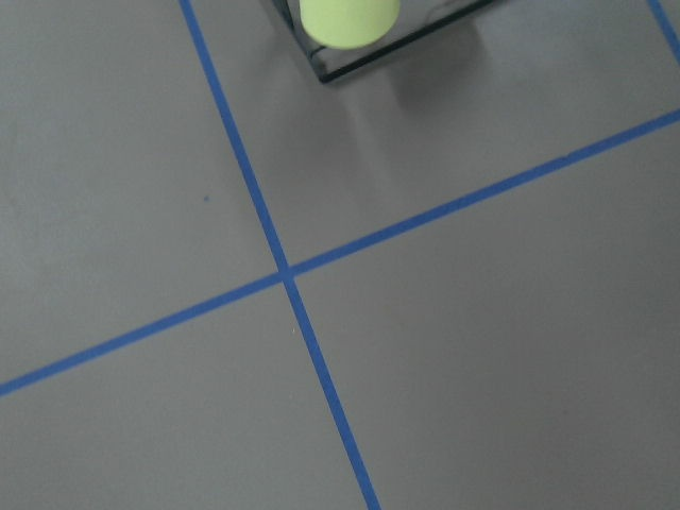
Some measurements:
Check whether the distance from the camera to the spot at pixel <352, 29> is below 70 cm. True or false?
true
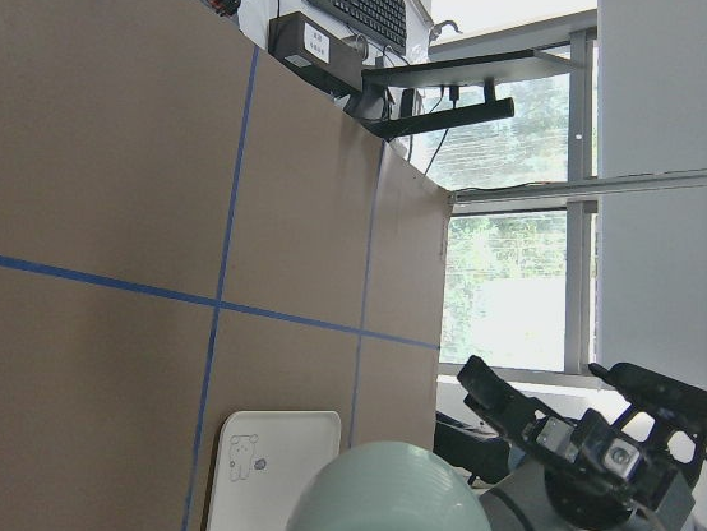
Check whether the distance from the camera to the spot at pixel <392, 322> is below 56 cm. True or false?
false
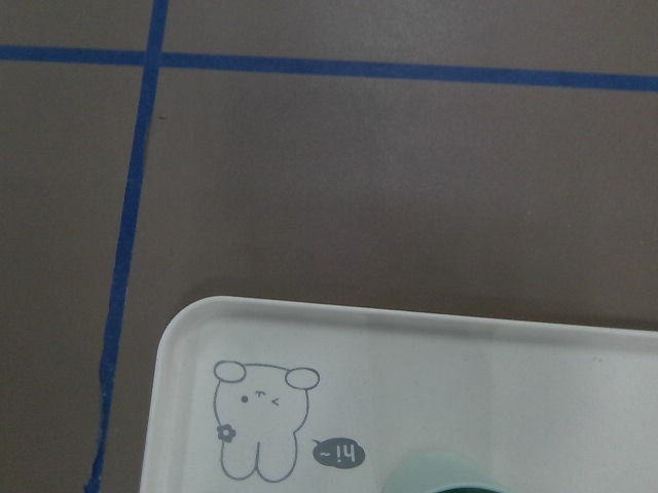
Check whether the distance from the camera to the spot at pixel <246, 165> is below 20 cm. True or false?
false
